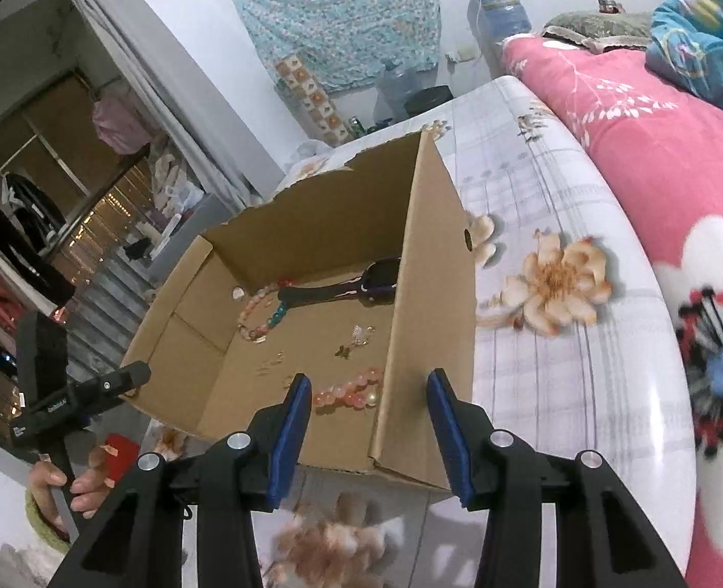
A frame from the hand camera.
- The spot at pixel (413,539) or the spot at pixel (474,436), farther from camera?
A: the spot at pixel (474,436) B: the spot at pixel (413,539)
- B: the spot at pixel (413,539)
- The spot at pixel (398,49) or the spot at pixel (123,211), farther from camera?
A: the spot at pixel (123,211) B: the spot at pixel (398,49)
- A: the spot at pixel (123,211)
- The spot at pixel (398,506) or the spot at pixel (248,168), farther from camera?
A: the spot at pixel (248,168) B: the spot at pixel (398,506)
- A: the spot at pixel (248,168)
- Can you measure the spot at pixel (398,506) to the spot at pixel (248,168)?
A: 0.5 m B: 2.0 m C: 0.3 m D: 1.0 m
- B: 2.0 m
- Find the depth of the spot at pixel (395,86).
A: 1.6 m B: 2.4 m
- A: 1.6 m
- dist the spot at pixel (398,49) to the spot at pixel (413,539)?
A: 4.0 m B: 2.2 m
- B: 2.2 m
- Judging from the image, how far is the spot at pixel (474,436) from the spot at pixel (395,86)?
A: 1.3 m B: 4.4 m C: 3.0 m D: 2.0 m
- D: 2.0 m
